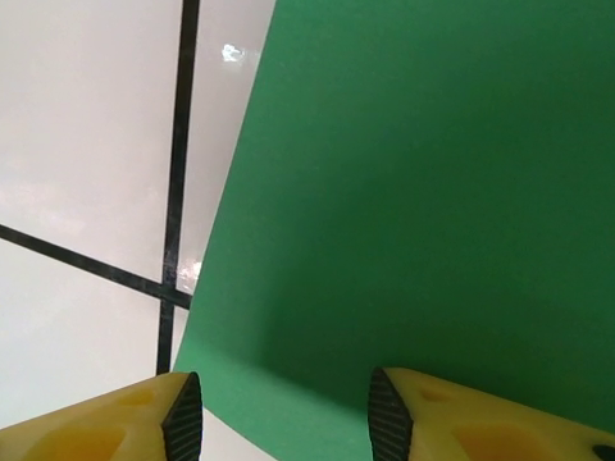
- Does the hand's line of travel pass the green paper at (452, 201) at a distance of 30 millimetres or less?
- No
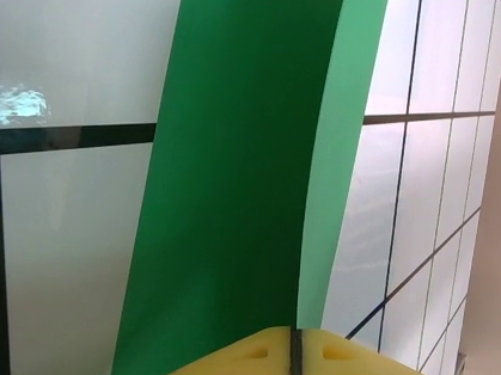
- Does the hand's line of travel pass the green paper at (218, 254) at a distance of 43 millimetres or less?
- Yes
